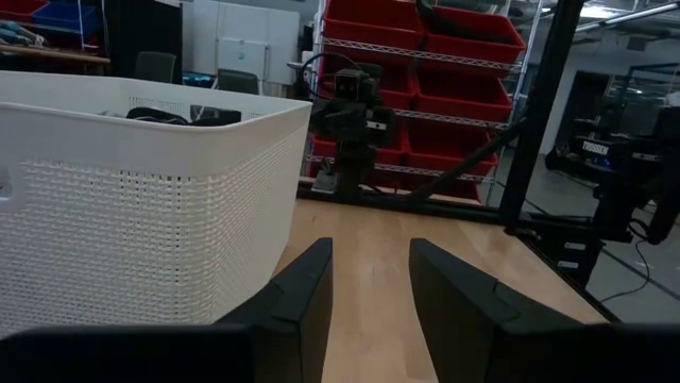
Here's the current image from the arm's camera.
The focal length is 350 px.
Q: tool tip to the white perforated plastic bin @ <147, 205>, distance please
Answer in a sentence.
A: I estimate 14.4 centimeters.
